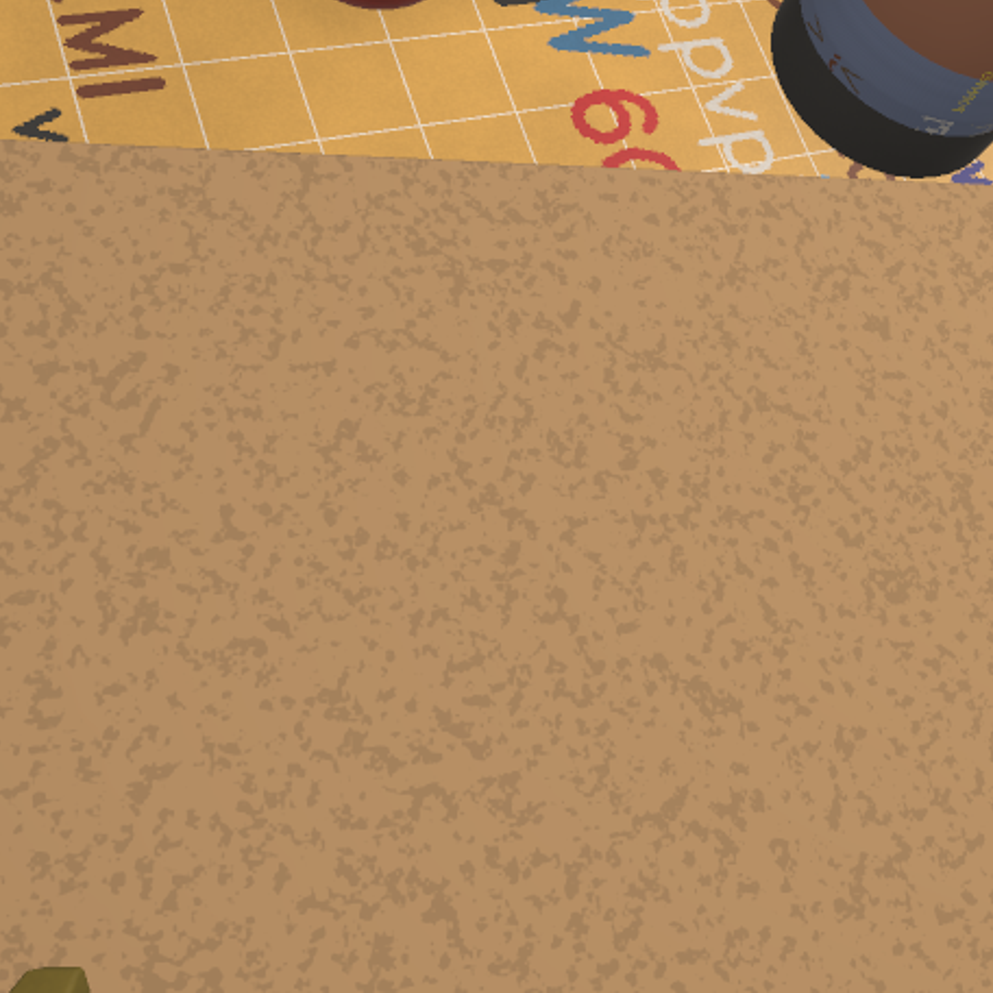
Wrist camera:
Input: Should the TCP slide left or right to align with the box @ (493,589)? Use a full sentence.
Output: With respect to the fingers, the box @ (493,589) is located on the left.
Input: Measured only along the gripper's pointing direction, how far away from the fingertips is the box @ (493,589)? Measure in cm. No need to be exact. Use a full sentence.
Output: Along where the gripper points, the separation between its tips and the box @ (493,589) is 6 centimetres.
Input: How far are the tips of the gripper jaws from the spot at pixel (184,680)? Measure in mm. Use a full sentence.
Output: From the end effector fingertips to the spot at pixel (184,680) it is 65 millimetres.
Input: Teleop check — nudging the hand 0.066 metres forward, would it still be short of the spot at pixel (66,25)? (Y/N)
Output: Y
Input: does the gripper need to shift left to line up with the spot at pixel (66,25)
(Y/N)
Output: Y
